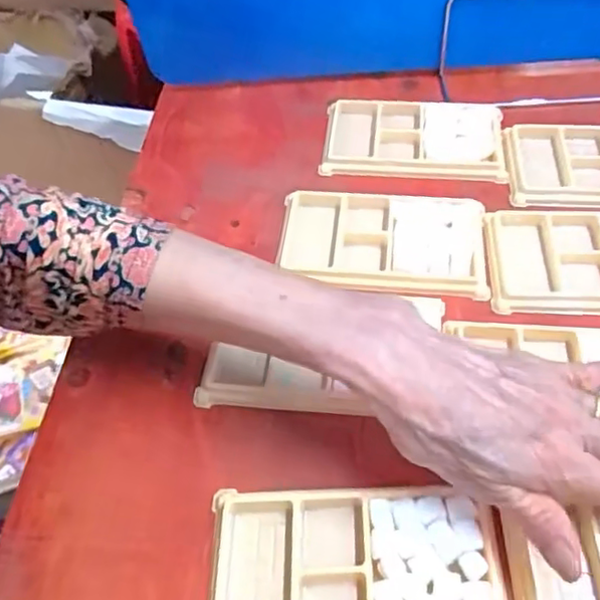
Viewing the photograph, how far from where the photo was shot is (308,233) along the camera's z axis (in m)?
0.445

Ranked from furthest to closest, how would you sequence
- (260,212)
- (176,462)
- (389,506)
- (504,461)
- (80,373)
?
(260,212), (80,373), (176,462), (389,506), (504,461)

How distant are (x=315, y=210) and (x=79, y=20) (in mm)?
1117

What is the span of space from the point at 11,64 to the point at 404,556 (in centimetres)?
111.5

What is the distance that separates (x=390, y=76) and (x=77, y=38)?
1.035 m

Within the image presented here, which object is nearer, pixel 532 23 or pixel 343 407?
pixel 343 407

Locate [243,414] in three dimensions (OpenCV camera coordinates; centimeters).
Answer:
(-2.9, 6.2, 35.2)

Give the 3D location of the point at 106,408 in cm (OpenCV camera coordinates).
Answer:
(-10.8, 5.9, 36.5)

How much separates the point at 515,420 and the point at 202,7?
38.8 cm

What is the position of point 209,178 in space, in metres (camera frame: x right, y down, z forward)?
(-0.067, -0.094, 0.467)

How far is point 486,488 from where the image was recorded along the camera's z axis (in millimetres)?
266

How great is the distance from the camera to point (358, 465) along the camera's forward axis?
0.328 m

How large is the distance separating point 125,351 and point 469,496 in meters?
0.215

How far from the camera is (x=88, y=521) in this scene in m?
0.330

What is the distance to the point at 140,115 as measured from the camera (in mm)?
607

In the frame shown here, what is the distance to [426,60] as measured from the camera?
0.509 metres

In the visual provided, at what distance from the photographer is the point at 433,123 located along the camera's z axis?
0.464m

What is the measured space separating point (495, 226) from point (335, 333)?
0.615ft

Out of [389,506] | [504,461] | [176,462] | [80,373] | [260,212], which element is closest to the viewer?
[504,461]

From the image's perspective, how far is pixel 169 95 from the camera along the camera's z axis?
0.530 m

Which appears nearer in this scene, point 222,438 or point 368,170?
point 222,438

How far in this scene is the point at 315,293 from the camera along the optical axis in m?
0.286

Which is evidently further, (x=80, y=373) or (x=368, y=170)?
(x=368, y=170)
